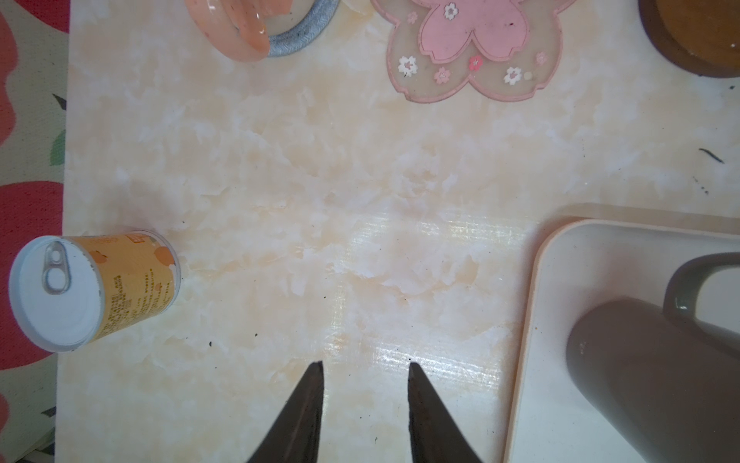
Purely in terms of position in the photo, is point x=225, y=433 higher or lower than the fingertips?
lower
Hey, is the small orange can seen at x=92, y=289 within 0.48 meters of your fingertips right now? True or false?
true
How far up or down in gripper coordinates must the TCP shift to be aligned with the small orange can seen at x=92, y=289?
0.023 meters down
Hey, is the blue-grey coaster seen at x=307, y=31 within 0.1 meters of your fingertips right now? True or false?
false
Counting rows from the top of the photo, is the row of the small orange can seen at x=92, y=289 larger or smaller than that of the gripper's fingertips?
smaller
